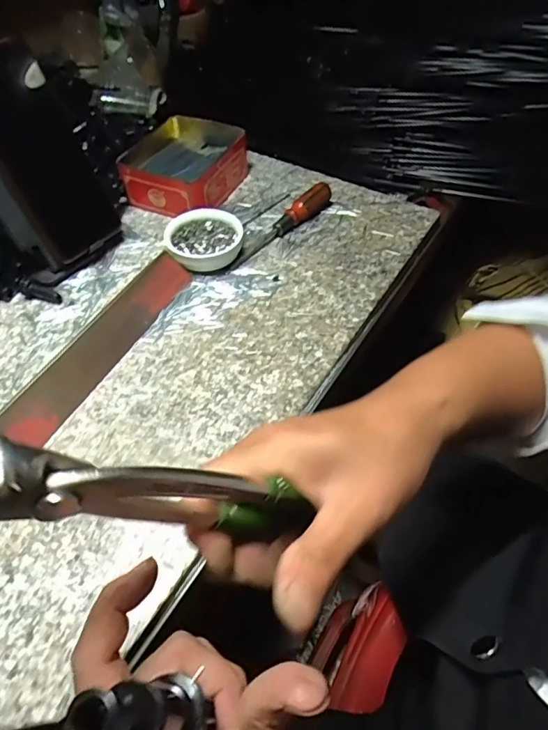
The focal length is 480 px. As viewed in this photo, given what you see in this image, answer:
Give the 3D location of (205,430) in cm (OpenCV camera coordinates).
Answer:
(-5.0, 4.8, 34.9)

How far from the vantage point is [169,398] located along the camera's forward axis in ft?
1.20

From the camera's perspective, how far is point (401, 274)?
46.2 centimetres

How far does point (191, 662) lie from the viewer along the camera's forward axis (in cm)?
19.6

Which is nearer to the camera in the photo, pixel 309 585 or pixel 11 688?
pixel 309 585

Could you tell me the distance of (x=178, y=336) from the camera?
406mm

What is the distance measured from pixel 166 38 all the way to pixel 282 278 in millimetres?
436

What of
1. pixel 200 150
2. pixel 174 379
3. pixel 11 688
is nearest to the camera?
pixel 11 688

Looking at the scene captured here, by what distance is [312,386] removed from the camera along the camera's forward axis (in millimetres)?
373

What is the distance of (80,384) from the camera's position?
369 mm

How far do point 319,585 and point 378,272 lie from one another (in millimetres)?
338

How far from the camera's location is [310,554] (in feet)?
0.59

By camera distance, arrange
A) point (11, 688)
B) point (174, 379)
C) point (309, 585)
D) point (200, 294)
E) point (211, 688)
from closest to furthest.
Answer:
point (309, 585)
point (211, 688)
point (11, 688)
point (174, 379)
point (200, 294)

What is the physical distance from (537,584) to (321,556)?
0.14 meters

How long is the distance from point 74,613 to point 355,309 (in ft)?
1.01

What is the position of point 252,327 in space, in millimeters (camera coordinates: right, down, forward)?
(-18, -32, 413)

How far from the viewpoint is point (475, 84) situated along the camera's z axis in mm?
539

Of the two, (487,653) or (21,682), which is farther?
(21,682)

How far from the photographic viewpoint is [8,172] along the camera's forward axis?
39.6 centimetres

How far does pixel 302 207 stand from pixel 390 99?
0.22m

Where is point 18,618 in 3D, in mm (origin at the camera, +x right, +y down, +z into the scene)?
(-146, 144, 272)

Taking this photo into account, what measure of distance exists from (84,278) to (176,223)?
10.2 cm

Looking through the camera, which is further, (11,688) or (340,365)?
(340,365)
